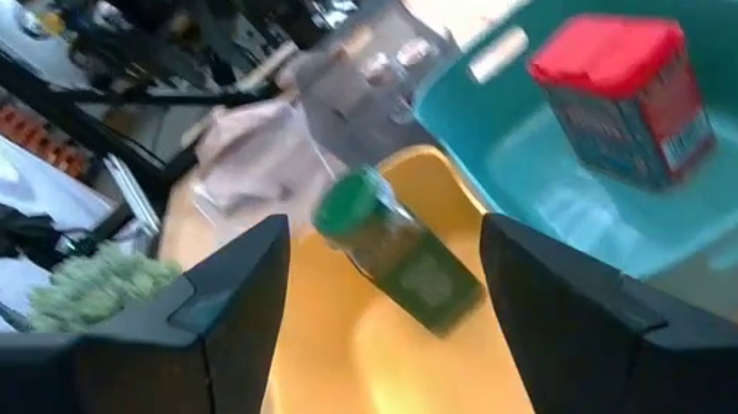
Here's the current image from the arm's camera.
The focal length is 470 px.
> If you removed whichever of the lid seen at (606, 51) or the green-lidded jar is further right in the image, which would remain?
the green-lidded jar
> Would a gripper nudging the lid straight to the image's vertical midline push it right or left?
left
